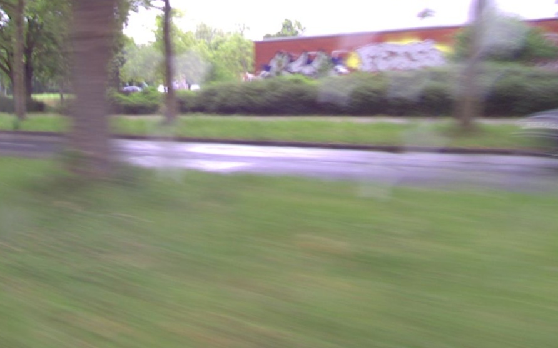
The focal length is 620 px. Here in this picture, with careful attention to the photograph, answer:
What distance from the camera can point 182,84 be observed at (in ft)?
214

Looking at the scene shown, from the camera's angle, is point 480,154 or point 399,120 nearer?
point 480,154

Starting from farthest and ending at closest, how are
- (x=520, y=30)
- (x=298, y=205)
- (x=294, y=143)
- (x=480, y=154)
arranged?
(x=520, y=30)
(x=294, y=143)
(x=480, y=154)
(x=298, y=205)

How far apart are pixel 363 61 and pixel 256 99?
6.70 meters

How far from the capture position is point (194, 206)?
299 inches

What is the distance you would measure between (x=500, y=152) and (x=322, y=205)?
31.3ft

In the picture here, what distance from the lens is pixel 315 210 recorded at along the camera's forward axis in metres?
7.28

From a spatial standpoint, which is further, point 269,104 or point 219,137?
point 269,104

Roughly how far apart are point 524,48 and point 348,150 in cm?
1277

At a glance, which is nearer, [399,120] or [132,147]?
[132,147]

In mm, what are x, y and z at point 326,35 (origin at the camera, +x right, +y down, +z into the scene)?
(2920, -8328, 38849)

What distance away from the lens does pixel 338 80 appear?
1330 inches

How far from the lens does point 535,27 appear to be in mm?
29589

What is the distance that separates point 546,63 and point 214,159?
15527 millimetres

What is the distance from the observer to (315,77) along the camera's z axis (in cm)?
3444

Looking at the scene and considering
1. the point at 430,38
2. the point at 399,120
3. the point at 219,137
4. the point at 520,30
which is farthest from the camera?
the point at 430,38

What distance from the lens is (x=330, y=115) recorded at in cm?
2674

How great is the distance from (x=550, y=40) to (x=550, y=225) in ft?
83.9

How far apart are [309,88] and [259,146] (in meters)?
11.1

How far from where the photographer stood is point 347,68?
3363cm

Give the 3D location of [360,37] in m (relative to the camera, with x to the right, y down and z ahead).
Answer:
(4.76, -7.95, 38.02)

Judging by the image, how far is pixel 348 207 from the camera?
292 inches

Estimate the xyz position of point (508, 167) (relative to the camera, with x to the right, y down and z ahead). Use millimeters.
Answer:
(4799, -194, 14405)
